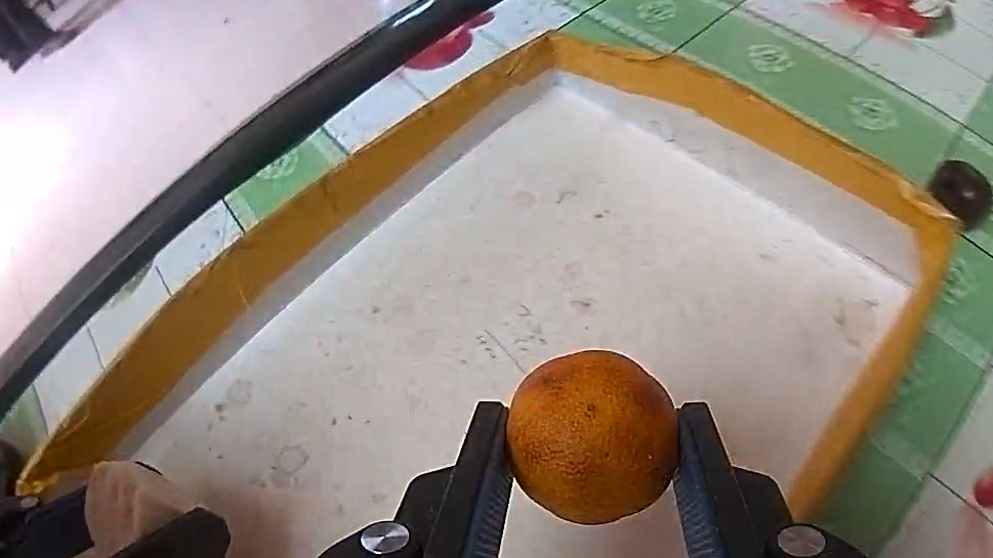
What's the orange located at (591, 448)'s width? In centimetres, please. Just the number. 3.0
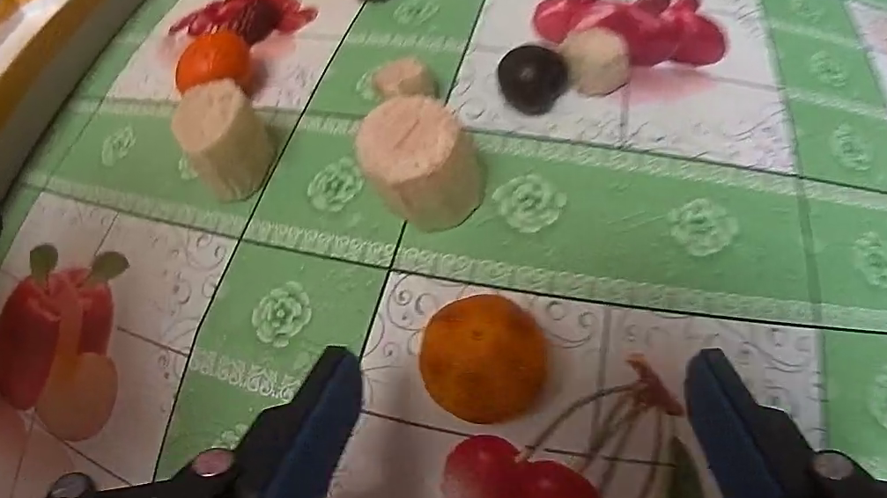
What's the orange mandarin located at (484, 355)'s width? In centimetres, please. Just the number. 3.2
